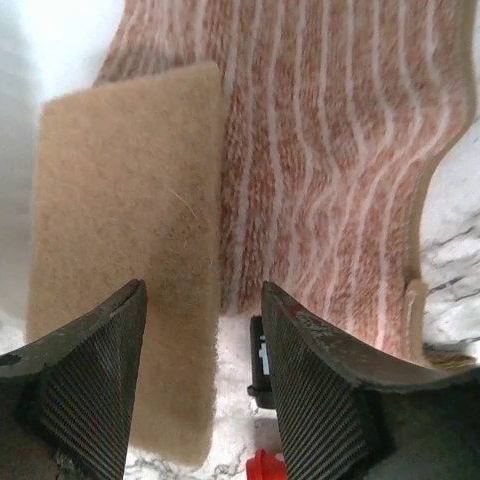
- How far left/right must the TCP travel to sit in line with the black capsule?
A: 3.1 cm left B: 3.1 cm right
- B: 3.1 cm right
